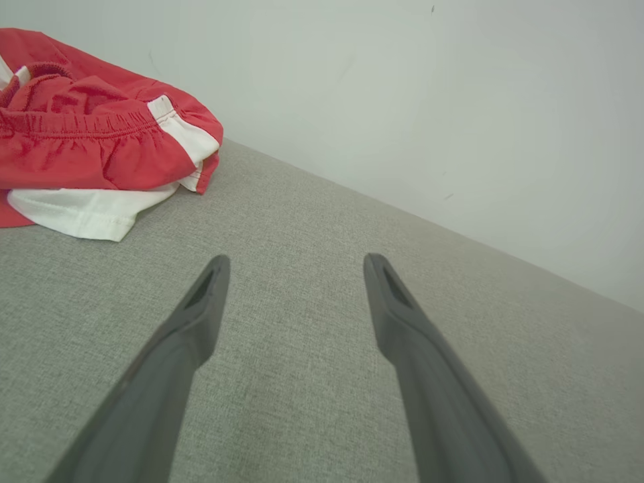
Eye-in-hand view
(1) What's the depth to the surface at 177,184? Report lengths in cm. Round it. Leave out the unit.
Solution: 29
(2) What's the depth to the surface at 432,352? Report lengths in cm. Round it. Leave out the unit.
Solution: 7
(3) What's the depth to the surface at 272,206? Report lengths in cm. Round it. Leave out the unit.
Solution: 33
(4) What's the depth to the surface at 154,109? Report lengths in cm. Round it. Leave out the unit.
Solution: 26
(5) What's the depth to the surface at 438,95? Report lengths in cm. Round it. Leave out the unit.
Solution: 56
(6) What's the depth to the surface at 436,88? Report lengths in cm. Round it. Leave out the unit.
Solution: 56
(7) Distance, the surface at 177,184 to the surface at 529,307? Report lengths in cm. Round it. Leave out the unit.
Solution: 39
